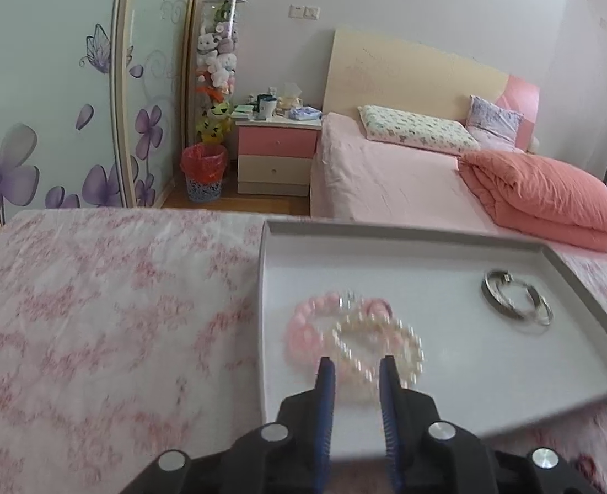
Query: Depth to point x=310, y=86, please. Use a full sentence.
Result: Relative to the camera, point x=310, y=86 sits at a depth of 77.6 inches.
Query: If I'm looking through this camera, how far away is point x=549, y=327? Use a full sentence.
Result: Seen from the camera, point x=549, y=327 lies at a depth of 10.0 inches.
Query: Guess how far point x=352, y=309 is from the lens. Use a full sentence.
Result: The estimated depth of point x=352, y=309 from the camera is 9.8 inches.
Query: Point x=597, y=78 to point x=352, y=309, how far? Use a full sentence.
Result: The straight-line distance between point x=597, y=78 and point x=352, y=309 is 120.5 inches.
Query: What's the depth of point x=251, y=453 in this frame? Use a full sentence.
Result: The depth at point x=251, y=453 is 2.4 inches.
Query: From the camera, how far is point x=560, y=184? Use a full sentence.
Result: The depth at point x=560, y=184 is 39.1 inches.
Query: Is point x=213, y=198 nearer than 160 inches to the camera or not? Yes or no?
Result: Yes.
